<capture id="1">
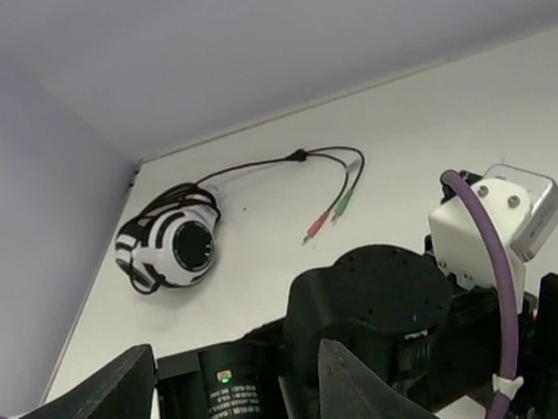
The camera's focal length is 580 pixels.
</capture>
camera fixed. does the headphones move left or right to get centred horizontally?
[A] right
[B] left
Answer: [A] right
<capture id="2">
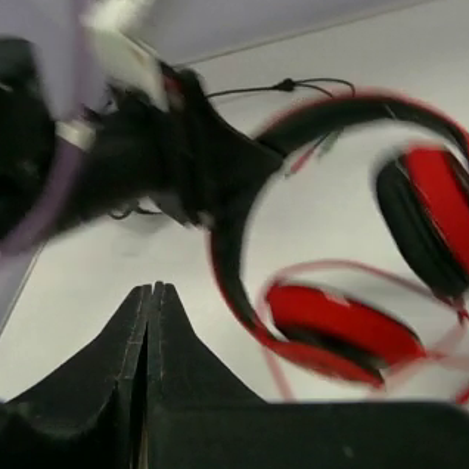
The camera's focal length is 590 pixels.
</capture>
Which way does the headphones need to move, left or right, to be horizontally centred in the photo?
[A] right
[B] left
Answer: [B] left
